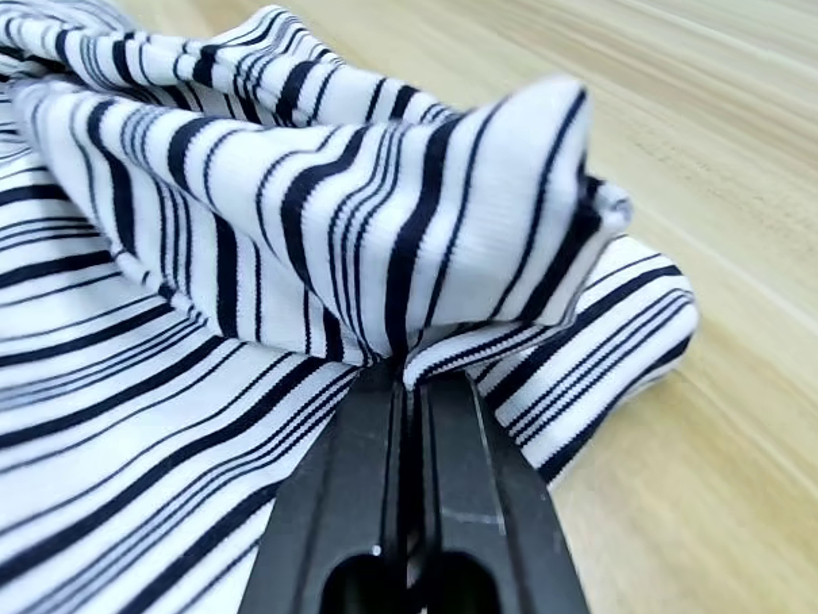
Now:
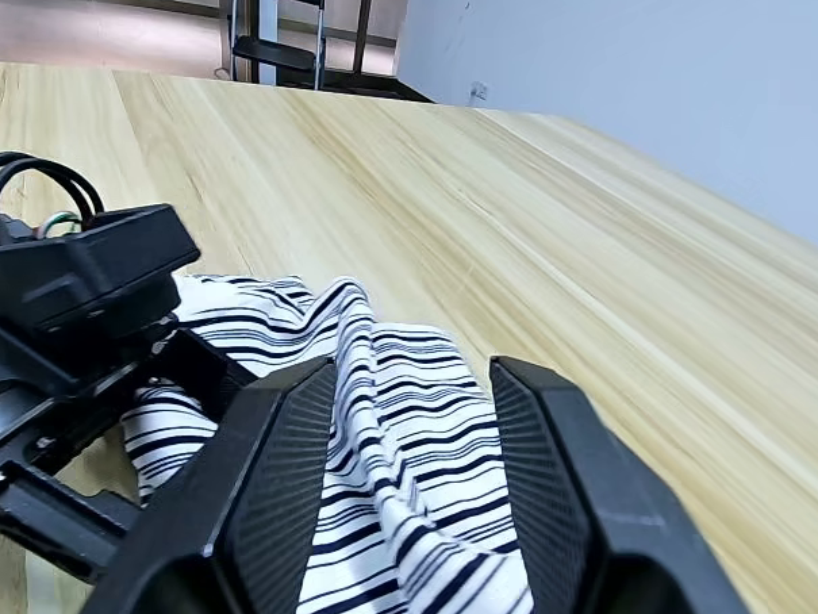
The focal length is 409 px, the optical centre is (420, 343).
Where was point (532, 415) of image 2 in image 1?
on the gripper
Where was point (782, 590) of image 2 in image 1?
out of view
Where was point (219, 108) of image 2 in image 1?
out of view
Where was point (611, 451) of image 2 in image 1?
on the gripper
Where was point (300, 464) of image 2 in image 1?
on the gripper
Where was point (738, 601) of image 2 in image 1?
on the gripper
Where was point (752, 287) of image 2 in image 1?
out of view
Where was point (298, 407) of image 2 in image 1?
on the gripper
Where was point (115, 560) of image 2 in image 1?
on the gripper
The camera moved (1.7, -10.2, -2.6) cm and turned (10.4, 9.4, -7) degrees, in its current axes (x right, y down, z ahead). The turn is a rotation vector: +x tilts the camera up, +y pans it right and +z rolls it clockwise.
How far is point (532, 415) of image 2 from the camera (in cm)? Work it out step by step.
In image 1: it moves with the camera, so can't triangulate
Depth ≈ 7.3 cm
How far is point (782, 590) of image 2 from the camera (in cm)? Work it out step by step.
In image 1: out of view, so can't triangulate
Depth ≈ 19.1 cm
